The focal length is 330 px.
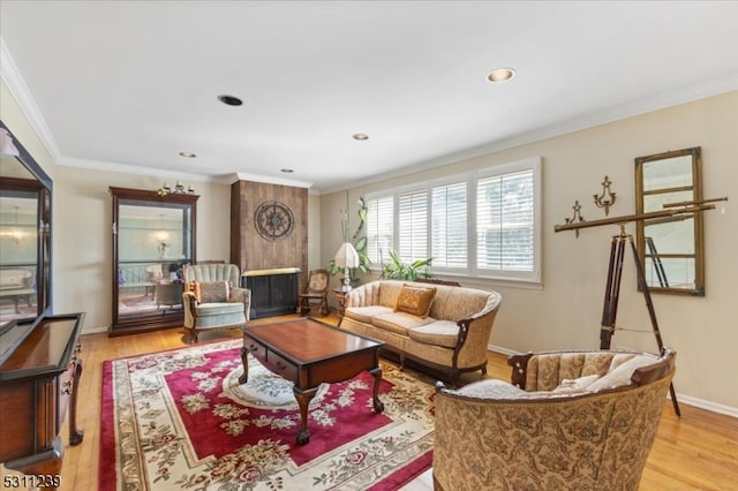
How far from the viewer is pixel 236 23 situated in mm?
1861

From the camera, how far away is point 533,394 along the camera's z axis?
1.33 meters

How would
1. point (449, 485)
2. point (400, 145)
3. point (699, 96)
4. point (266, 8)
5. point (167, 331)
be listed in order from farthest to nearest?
point (167, 331), point (400, 145), point (699, 96), point (266, 8), point (449, 485)

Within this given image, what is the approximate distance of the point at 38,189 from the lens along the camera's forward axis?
9.37 ft

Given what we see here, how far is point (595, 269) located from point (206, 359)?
4229 millimetres

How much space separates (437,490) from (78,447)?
2287 millimetres

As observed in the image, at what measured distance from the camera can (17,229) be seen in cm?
224

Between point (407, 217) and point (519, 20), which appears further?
point (407, 217)

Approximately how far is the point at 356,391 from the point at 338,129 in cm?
263

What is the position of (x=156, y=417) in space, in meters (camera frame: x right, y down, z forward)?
(-1.61, 1.30, 2.51)

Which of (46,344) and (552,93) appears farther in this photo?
(552,93)

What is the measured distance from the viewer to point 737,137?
8.25 ft

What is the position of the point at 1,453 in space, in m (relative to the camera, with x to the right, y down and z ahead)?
(-1.36, 0.77, 1.22)

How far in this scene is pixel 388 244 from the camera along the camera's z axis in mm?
5707

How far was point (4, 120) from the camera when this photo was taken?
230 cm

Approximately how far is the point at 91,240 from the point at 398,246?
4619 millimetres

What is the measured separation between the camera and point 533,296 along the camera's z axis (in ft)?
12.1

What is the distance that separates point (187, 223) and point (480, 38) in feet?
16.6

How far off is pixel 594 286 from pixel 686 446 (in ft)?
4.64

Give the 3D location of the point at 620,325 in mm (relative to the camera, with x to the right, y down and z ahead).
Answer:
(2358, 750, 3100)

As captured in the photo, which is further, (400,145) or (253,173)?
(253,173)

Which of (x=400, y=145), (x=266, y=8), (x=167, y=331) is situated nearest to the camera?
(x=266, y=8)

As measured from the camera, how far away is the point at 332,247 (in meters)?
7.00
